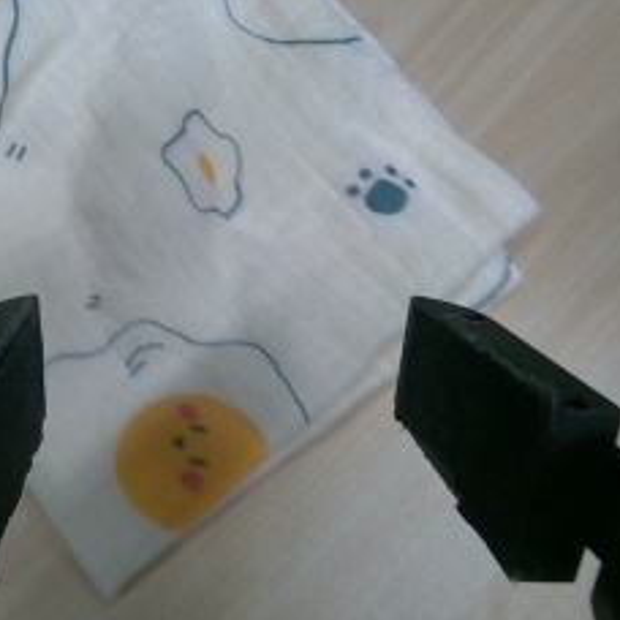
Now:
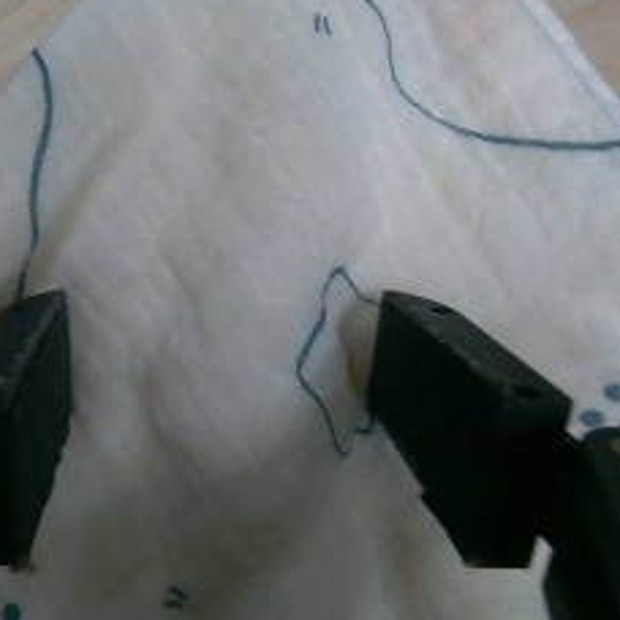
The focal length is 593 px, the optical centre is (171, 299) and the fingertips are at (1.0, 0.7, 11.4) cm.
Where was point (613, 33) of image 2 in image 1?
[371, 2]
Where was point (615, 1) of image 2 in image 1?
out of view
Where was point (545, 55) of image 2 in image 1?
out of view
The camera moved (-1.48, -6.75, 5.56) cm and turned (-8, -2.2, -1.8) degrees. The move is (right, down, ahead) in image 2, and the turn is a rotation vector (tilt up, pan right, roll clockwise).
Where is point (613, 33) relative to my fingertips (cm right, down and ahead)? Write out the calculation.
In image 1: (371, 2)
Lens distortion: small
With the camera's turn undone = (371, 2) rotated by (8, 2.2, 1.8) degrees = (427, -108)
Disparity in x = 427 - 613 = -186 px
Pixels from centre = 427 - 171 = 256 px
Depth = (focal length * move right - pixels from centre * move ahead) / disparity = (593 * (-1.48) - 256 * 5.56) / (-186) = (-877.64 - 1423.36) / (-186) = -2301 / (-186) = 12.4 cm
Right of the camera ~ 9.4 cm
Down from the camera ~ -5.6 cm
From the fingertips = (right, down, depth) - fingertips = (9.4, -5.6, 12.4) - (1.0, 0.7, 11.4) = (8.4, -6.3, 1.0) cm
Between the fingers? no
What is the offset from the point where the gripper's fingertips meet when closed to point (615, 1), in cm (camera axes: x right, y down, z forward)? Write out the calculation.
In image 1: out of view, so can't triangulate
Estimated depth ~ 12.3 cm
Right of the camera = (x - centre x) * depth / focal length = (615 - 171) * 12.3 / 593 = 9.2 cm
Down from the camera = (y - centre y) * depth / focal length = (1 - 299) * 12.3 / 593 = -6.2 cm
From the fingertips = (right, down, depth) - fingertips = (9.2, -6.2, 12.3) - (1.0, 0.7, 11.4) = (8.2, -6.9, 0.9) cm
Between the fingers? no
